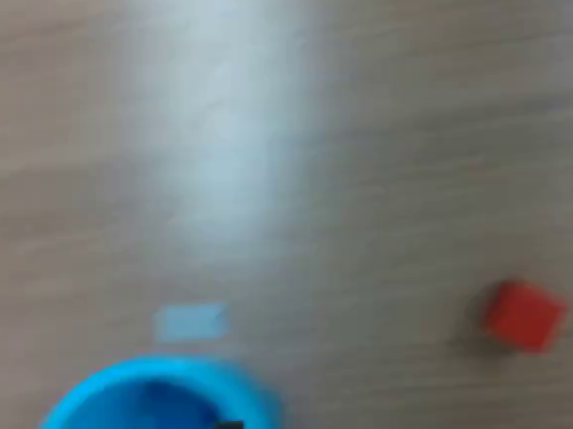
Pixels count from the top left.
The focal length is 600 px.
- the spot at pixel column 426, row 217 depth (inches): 12
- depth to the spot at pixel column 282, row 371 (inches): 12
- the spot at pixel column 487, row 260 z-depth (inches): 12
